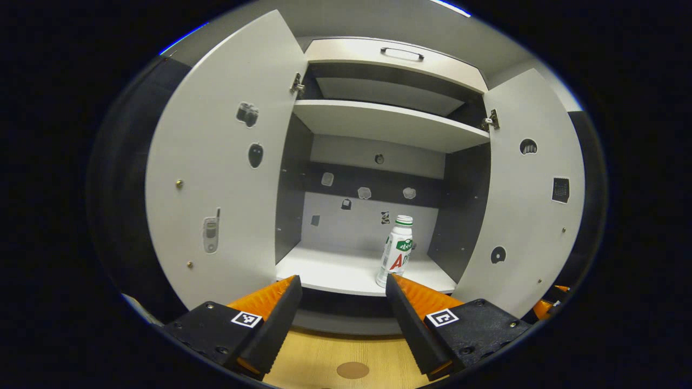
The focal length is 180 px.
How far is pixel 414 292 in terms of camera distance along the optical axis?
0.335 feet

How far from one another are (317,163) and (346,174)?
112 millimetres

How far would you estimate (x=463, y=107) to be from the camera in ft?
1.248

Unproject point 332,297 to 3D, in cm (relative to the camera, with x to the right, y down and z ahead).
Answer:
(-4.5, 39.1, 50.3)

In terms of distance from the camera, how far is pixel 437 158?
0.564 m

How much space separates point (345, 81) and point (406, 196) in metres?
0.480

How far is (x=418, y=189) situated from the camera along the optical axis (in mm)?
578

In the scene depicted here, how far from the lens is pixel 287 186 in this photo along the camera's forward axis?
0.416 m

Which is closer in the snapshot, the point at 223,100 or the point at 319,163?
the point at 223,100

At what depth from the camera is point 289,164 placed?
0.405 m

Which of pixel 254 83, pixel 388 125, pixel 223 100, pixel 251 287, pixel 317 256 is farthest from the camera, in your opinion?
pixel 317 256

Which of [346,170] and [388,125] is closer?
[388,125]

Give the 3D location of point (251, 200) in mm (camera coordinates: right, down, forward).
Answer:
(-141, 5, 235)

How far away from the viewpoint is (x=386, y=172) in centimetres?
58.0

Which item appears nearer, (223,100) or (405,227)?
(223,100)

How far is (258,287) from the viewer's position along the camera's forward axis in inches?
10.06

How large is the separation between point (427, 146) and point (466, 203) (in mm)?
260

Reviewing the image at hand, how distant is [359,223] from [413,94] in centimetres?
53.1

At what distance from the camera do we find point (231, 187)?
0.184m

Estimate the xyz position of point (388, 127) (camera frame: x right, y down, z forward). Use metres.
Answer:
(0.117, -0.212, 0.418)

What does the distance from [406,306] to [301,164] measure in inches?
19.32

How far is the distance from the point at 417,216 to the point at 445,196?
134 mm

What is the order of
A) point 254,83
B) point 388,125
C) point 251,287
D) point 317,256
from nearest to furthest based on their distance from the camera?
1. point 254,83
2. point 251,287
3. point 388,125
4. point 317,256
